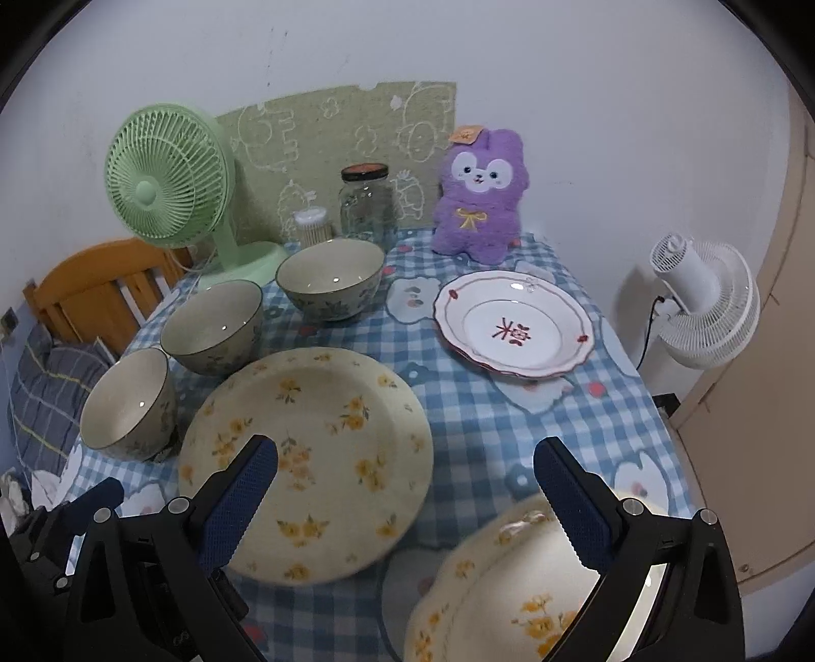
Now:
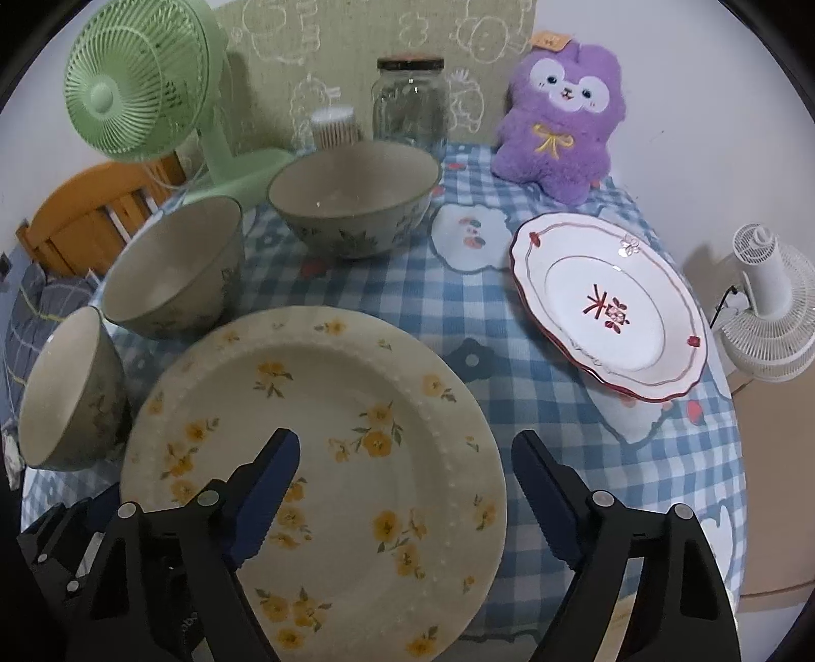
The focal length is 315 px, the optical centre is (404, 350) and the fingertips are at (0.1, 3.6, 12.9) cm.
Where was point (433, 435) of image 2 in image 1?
[385, 408]
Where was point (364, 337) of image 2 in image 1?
[344, 360]
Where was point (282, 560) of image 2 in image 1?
[295, 499]
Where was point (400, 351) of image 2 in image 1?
[365, 366]
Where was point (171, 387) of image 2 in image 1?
[220, 398]
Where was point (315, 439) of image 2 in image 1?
[316, 425]
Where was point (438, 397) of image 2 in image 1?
[387, 387]
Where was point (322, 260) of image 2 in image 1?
[312, 324]
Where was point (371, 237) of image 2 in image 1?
[344, 305]
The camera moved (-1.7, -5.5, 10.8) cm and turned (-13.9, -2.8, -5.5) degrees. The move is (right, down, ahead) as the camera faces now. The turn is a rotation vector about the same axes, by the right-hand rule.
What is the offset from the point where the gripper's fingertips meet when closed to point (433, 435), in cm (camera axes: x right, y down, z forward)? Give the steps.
Same point in image 1: (385, 408)
Lens distortion: small
Corrected for the turn = (385, 408) rotated by (13.9, 2.8, 5.5) degrees = (399, 330)
Shift in y = 330 − 435 = -105 px
Pixels from centre = 330 − 350 = -20 px
Depth = (focal length × move down − pixels from centre × move ahead) / shift = (315 × (-5.5) − (-20) × 10.8) / (-105) = (-1732.5 − (-216)) / (-105) = -1516.5 / (-105) = 14.4 cm
Right of the camera = (x − centre x) × depth / focal length = (433 − 404) × 14.4 / 315 = 1.3 cm
Down from the camera = (y − centre y) × depth / focal length = (435 − 350) × 14.4 / 315 = 3.9 cm
From the fingertips = (right, down, depth) − fingertips = (1.3, 3.9, 14.4) − (0.1, 3.6, 12.9) = (1.2, 0.3, 1.5) cm
Would closing now pinch that exact spot? maybe
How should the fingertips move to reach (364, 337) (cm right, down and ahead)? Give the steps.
Same point in image 1: (344, 360)
Lens distortion: small
Corrected for the turn = (344, 360) rotated by (13.9, 2.8, 5.5) degrees = (362, 278)
Shift in y = 278 − 337 = -59 px
Pixels from centre = 278 − 350 = -72 px
Depth = (focal length × move down − pixels from centre × move ahead) / shift = (315 × (-5.5) − (-72) × 10.8) / (-59) = (-1732.5 − (-777.6)) / (-59) = -954.9 / (-59) = 16.2 cm
Right of the camera = (x − centre x) × depth / focal length = (364 − 404) × 16.2 / 315 = -2.1 cm
Down from the camera = (y − centre y) × depth / focal length = (337 − 350) × 16.2 / 315 = -0.7 cm
From the fingertips = (right, down, depth) − fingertips = (-2.1, -0.7, 16.2) − (0.1, 3.6, 12.9) = (-2.2, -4.3, 3.3) cm
Would closing now pinch that exact spot? no
